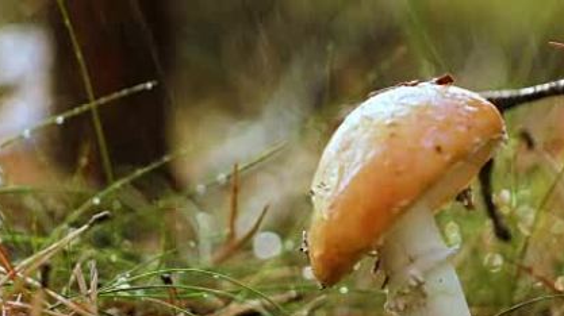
Seen from the camera, the orange mushroom cap @ column 394, row 166 lies at a depth of 15 in.
The depth of the mushroom @ column 405, row 231 is 16 in.
The distance from the camera to pixel column 378, row 149 is 15 in.
The distance from the camera to pixel column 413, row 97 is 16 in.
The camera is separated from pixel column 442, row 124 by 15 in.
Looking through the camera, pixel column 403, row 173 is about 15 in away.
